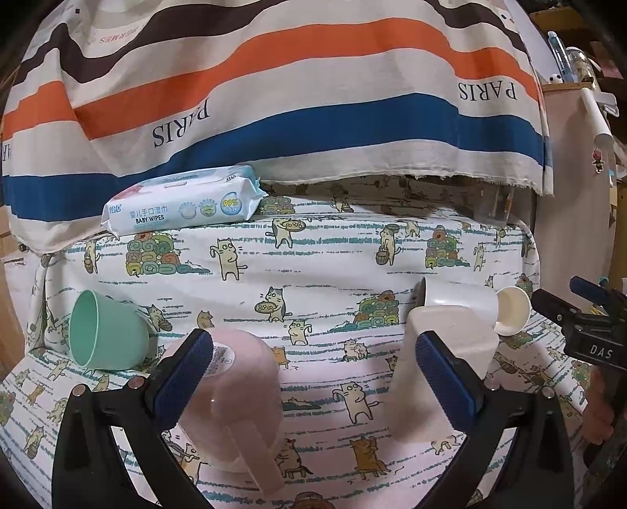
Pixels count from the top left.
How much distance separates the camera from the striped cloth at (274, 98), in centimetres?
26.9 centimetres.
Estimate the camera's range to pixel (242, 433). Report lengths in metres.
0.100 metres.
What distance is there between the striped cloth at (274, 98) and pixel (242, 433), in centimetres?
35.5 centimetres.
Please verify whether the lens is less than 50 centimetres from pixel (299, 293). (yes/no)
Yes.
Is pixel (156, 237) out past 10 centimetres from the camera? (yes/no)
Yes.
